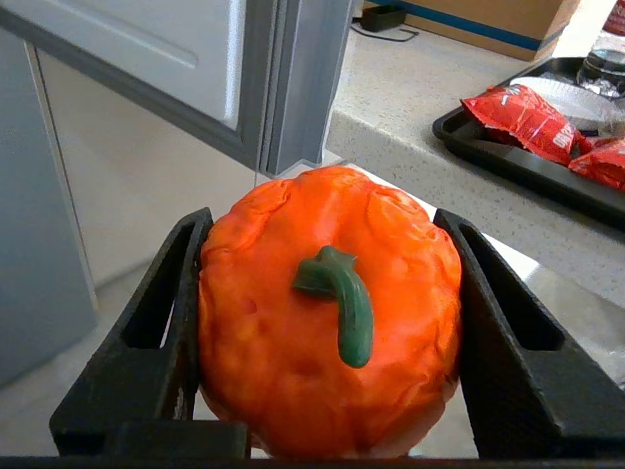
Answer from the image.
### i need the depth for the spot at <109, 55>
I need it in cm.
Looks like 37.9cm.

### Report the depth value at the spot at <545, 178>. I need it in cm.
About 28.2cm from the camera.

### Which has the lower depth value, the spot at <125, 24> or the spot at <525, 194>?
The spot at <525, 194>, it seems.

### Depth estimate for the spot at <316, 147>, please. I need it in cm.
About 36.9cm.

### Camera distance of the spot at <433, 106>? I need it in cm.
Somewhere near 38.6cm.

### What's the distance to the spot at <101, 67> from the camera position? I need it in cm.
39.3cm or so.

